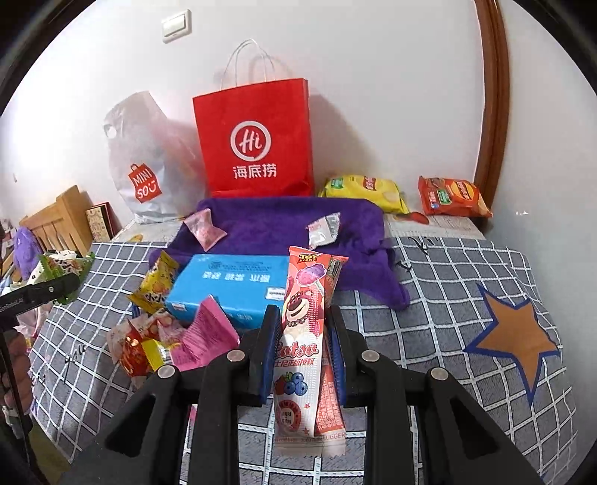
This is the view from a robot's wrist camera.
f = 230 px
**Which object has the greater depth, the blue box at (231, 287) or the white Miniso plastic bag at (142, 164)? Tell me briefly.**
The white Miniso plastic bag is farther.

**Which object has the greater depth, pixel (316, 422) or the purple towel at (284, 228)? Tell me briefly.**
The purple towel at (284, 228) is farther.

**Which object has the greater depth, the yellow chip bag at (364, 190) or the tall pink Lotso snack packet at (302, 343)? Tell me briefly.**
The yellow chip bag is farther.

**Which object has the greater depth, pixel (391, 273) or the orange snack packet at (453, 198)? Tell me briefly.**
The orange snack packet at (453, 198) is farther.

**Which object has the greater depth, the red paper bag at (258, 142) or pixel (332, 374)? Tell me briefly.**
The red paper bag at (258, 142) is farther.

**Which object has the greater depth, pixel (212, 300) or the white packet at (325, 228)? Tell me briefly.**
The white packet at (325, 228) is farther.

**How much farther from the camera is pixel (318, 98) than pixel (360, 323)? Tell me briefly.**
Around 18.7 centimeters, I think.

